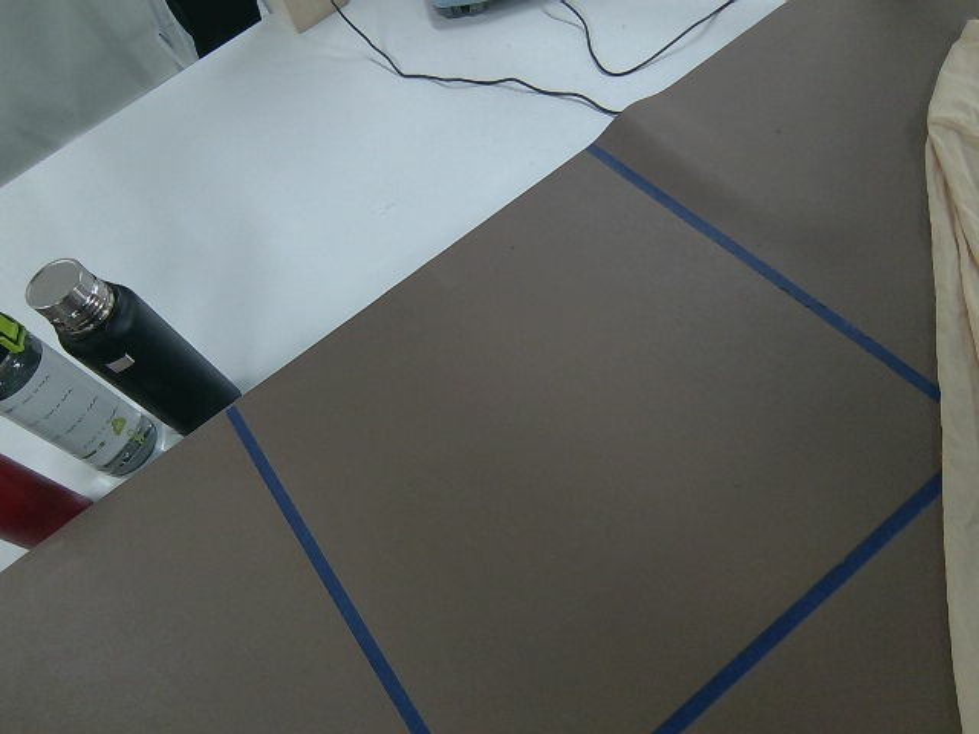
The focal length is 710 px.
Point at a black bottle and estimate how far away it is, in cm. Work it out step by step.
Position in the image: (107, 328)
Edges: (101, 376), (156, 313)
Size in pixels = sqrt((156 - 101)^2 + (376 - 313)^2) = 84 px
True size: about 6.6 cm
Distance from the camera = focal length * true size / size in pixels = 710 * 6.6 / 84 = 55.8 cm
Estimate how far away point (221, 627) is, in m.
0.505
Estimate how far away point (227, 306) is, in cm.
81.0
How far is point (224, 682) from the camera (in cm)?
48.5
